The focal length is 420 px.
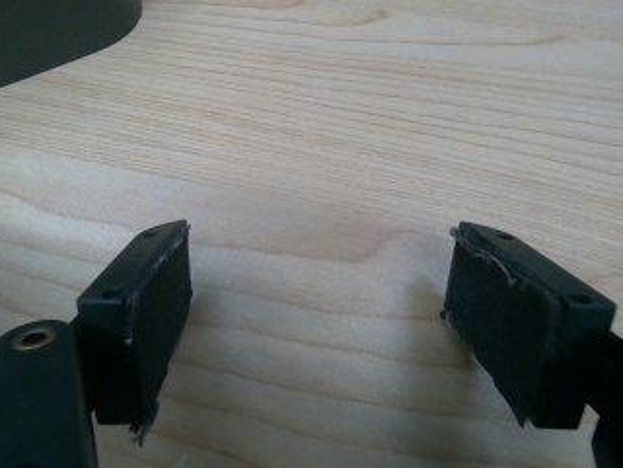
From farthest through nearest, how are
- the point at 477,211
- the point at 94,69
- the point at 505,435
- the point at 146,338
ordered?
the point at 94,69 > the point at 477,211 > the point at 505,435 > the point at 146,338

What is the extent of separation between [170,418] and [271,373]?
0.02 metres

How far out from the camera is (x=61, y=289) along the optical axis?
0.341 ft

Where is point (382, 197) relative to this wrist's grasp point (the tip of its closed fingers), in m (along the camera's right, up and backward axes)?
(0.020, 0.017, -0.011)

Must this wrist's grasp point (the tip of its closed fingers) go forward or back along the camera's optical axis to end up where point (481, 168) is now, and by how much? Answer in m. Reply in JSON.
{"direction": "forward", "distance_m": 0.018}

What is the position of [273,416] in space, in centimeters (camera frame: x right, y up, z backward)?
(-0.9, -4.0, -9.3)

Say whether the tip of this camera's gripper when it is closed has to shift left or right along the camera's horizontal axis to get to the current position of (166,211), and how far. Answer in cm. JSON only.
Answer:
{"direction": "left", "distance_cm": 4.1}

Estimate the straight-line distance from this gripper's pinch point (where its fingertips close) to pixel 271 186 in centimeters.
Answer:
2.6

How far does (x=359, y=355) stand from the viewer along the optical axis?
10.1 cm

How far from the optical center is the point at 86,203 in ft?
0.38

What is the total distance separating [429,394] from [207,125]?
9.9 centimetres

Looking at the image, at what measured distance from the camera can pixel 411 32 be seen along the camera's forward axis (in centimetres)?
16.1

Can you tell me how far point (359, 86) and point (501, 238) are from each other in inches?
3.16

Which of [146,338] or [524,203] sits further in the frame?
[524,203]

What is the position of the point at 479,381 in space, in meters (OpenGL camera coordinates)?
(0.038, -0.034, -0.100)

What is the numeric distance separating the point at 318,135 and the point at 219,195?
3.7cm

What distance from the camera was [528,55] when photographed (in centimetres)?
15.7

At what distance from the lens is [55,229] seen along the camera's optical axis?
0.367 ft

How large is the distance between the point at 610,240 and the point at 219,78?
0.420ft

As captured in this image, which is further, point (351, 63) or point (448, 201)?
point (351, 63)

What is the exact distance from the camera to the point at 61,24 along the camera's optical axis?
0.13m

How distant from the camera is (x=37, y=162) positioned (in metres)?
0.12

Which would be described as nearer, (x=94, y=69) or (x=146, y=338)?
(x=146, y=338)

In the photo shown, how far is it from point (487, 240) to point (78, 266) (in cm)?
9.8

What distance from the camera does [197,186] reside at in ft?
0.40

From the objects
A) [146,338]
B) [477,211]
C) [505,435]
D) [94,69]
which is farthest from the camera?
[94,69]

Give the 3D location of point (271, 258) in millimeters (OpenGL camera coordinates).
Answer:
(-11, -6, -112)
